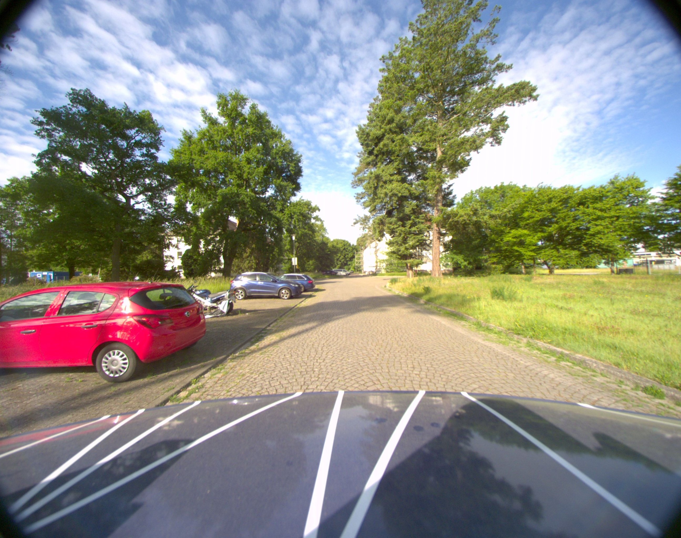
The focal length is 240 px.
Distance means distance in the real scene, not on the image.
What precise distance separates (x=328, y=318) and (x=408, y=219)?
20.5m

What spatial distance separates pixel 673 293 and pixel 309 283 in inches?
746

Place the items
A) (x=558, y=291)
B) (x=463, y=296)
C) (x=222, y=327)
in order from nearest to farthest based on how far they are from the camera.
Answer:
1. (x=222, y=327)
2. (x=463, y=296)
3. (x=558, y=291)

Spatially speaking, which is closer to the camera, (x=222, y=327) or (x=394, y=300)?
(x=222, y=327)

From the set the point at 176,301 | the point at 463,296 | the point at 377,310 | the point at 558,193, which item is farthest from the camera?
the point at 558,193

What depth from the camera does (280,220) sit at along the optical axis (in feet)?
107

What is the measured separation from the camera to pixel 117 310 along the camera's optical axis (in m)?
3.64

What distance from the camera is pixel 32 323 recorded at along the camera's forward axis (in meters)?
3.68

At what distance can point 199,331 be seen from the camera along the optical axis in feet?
15.8

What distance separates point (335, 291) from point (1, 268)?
4415 cm

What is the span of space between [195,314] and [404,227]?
24029 mm

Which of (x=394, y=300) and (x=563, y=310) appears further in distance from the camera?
(x=394, y=300)

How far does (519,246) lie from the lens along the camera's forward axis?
30791mm

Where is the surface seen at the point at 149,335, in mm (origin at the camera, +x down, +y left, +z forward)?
(992, 2987, 3716)

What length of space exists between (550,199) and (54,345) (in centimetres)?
3807

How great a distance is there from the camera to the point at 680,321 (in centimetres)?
598

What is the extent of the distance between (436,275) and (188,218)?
25.4 metres

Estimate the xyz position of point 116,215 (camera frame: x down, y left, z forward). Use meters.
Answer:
(-4.84, 19.31, 20.52)

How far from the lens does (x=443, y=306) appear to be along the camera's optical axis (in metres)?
9.61

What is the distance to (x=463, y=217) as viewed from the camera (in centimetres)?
2009

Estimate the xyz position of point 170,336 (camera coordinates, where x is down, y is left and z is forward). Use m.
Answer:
(1.09, 2.90, 4.04)

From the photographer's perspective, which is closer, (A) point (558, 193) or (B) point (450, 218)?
(B) point (450, 218)

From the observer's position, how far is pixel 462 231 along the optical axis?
23.4 m
